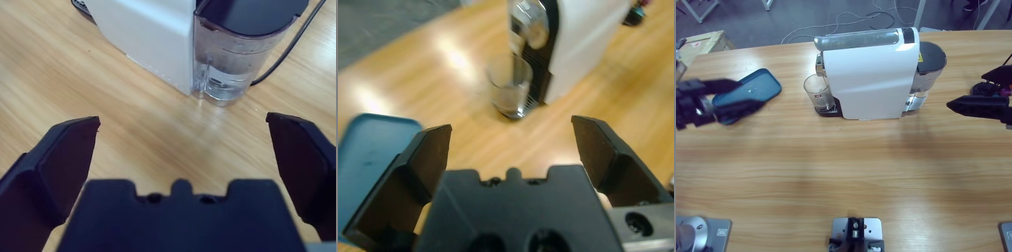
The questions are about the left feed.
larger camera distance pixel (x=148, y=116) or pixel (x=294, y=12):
Pixel (x=148, y=116).
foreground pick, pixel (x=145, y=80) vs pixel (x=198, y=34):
Pixel (x=198, y=34).
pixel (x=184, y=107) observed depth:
33 cm.
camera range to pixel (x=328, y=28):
34 cm.
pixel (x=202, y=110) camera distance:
33 cm.
